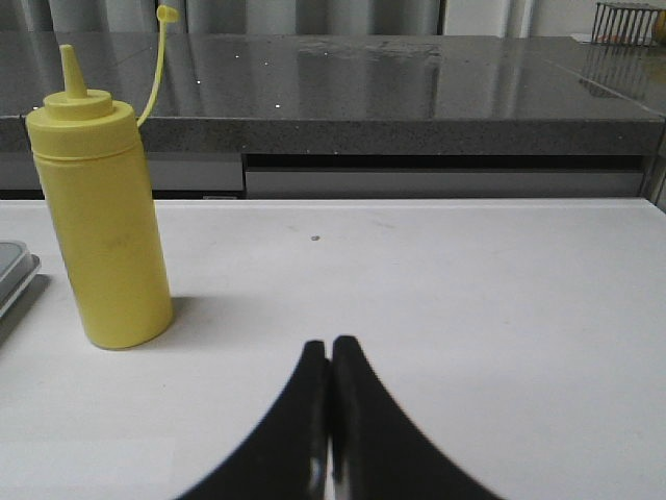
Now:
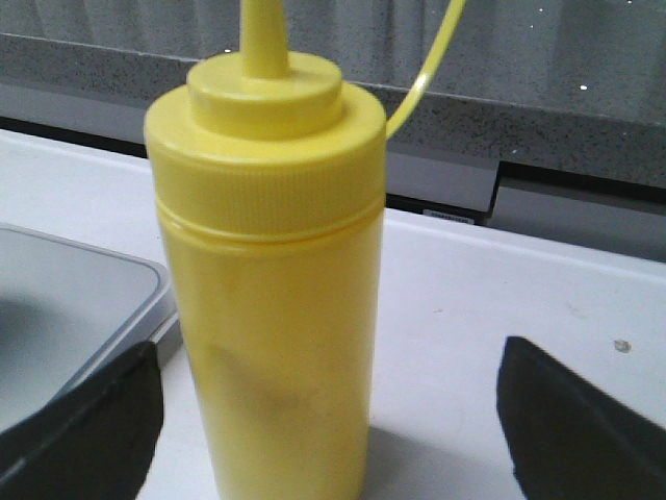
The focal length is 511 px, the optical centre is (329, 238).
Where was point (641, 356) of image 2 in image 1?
[324, 240]
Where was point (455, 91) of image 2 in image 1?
[200, 115]
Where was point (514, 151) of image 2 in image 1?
[243, 146]
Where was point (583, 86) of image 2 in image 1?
[277, 105]
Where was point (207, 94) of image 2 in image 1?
[52, 105]
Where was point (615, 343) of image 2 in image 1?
[312, 237]
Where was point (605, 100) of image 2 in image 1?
[287, 111]
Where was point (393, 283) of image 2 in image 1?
[185, 236]
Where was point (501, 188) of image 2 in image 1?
[247, 172]
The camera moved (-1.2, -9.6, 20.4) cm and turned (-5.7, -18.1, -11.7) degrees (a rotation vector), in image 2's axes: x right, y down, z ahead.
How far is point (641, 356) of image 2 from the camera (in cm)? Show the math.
Match in image 1: (324, 240)
Lens distortion: small
Corrected for the turn = (324, 240) rotated by (5.7, 18.1, 11.7) degrees = (495, 204)
Shift in y = 204 - 356 = -152 px
Pixels from centre = 204 - 238 = -34 px
Depth = (focal length · move down - pixels from centre · move ahead) / shift = (511 · (-9.6) - (-34) · 20.4) / (-152) = (-4905.6 - (-693.6)) / (-152) = -4212 / (-152) = 27.7 cm
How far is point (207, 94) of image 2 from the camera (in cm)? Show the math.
Match in image 1: (52, 105)
Lens distortion: small
Corrected for the turn = (52, 105) rotated by (5.7, 18.1, 11.7) degrees = (263, 31)
Shift in y = 31 - 94 = -63 px
Pixels from centre = 31 - 238 = -207 px
Depth = (focal length · move down - pixels from centre · move ahead) / shift = (511 · (-9.6) - (-207) · 20.4) / (-63) = (-4905.6 - (-4222.8)) / (-63) = -682.8 / (-63) = 10.8 cm
